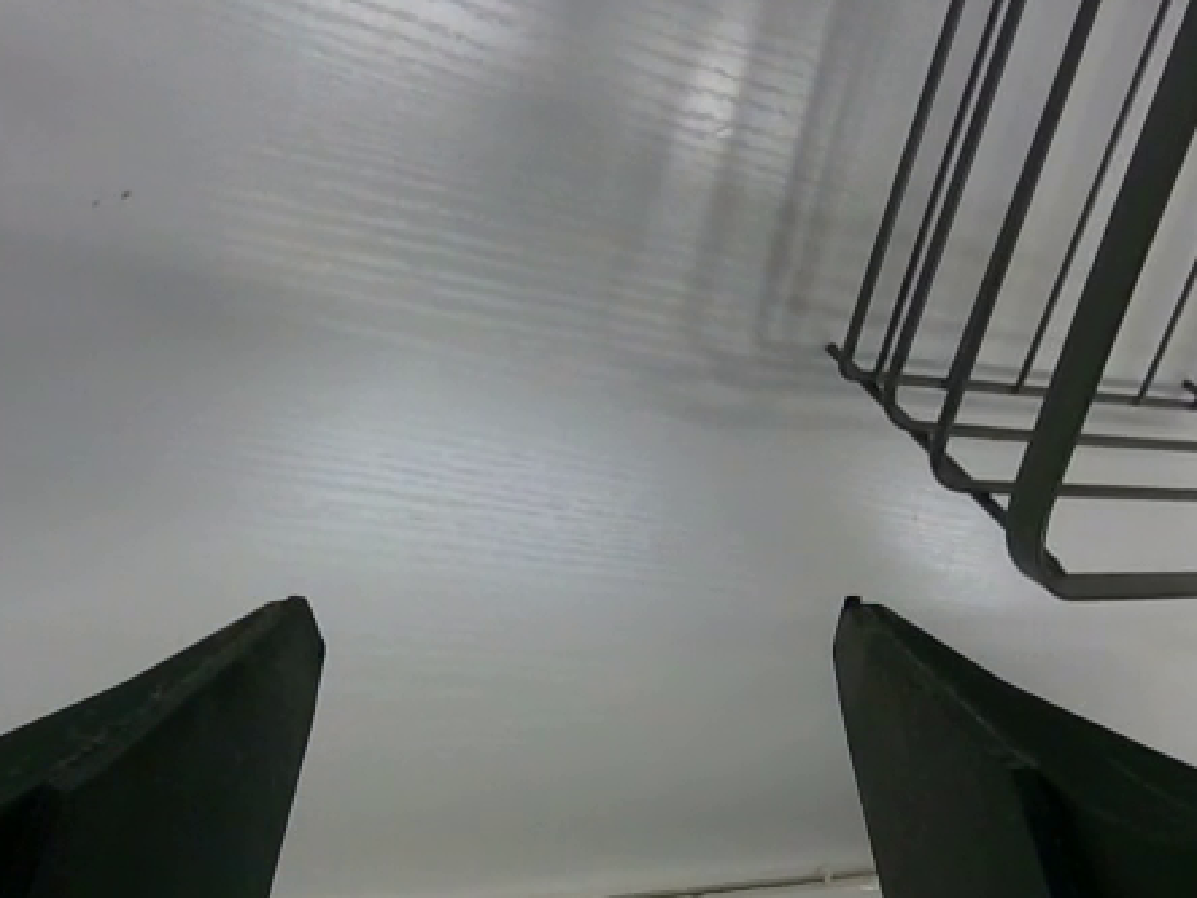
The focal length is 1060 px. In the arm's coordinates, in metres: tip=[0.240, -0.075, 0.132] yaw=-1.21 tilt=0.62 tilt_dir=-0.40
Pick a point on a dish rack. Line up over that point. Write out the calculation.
Dish rack: pixel (1163, 327)
Where the gripper would land: (351, 363)
Error right in the image: about 0.286 m
Error up in the image: about -0.028 m (measured in the arm's xy plane; from this camera angle, the point appears above the landing spot)
Image right, in the arm's axes = (cos(yaw), sin(yaw)) = (cos(-1.21), sin(-1.21)) = (0.353, -0.936)
Image up, in the arm's axes = (-sin(yaw), cos(yaw)) = (0.936, 0.353)
Move = error right * image right + error up * image up = 0.286 * (0.353, -0.936) + (-0.028) * (0.936, 0.353) = (0.075, -0.278) m
Goal = tip + move = (0.240, -0.075) + (0.075, -0.278) = (0.315, -0.353) m
Distance to move = sqrt(0.075^2 + (-0.278)^2) = 0.288 m
Lined up before the move (within 0.02 m)? 0.288 >= 0.02, so no
